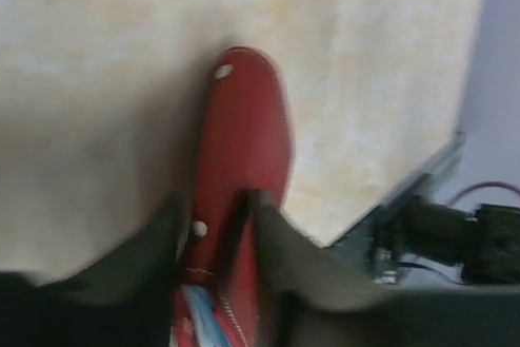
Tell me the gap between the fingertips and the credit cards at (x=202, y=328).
That's about 4.0 centimetres.
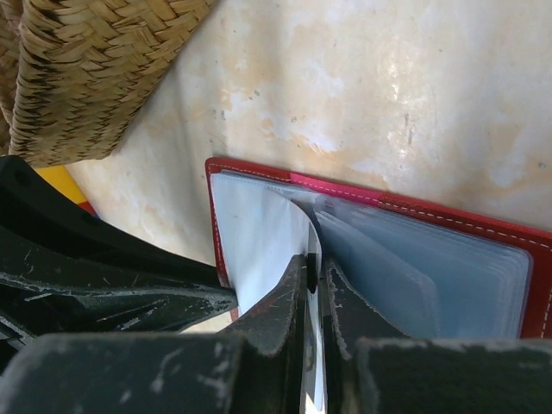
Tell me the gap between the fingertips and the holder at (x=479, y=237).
That's about 6.4 centimetres.
